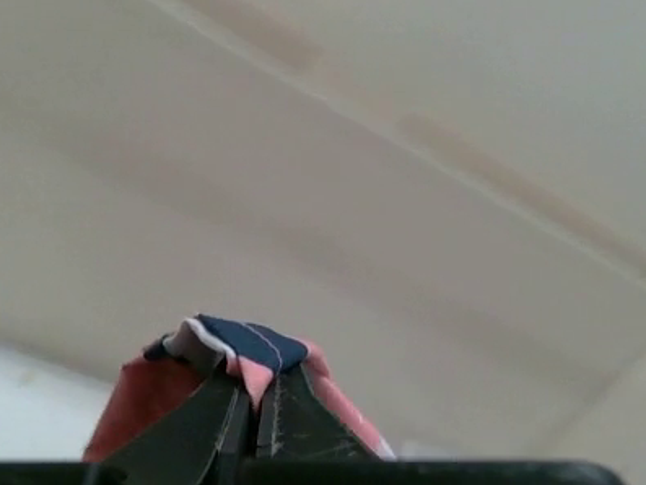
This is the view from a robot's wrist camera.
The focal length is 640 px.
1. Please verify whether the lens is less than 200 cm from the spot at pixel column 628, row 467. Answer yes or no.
yes
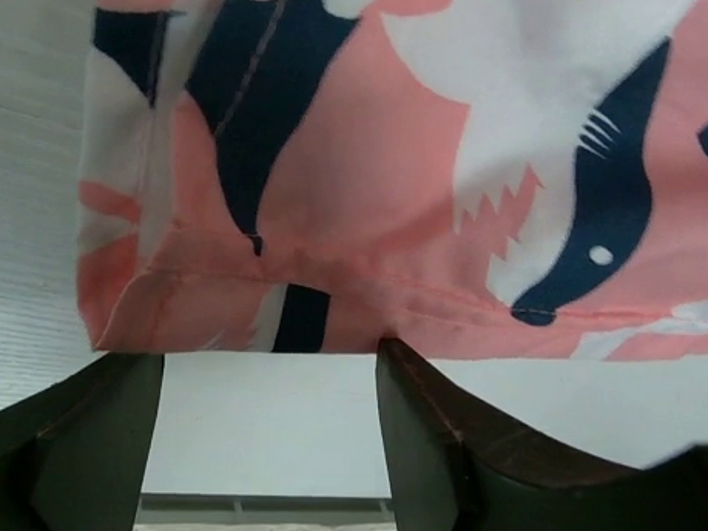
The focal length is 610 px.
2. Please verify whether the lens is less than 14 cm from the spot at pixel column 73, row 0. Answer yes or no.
yes
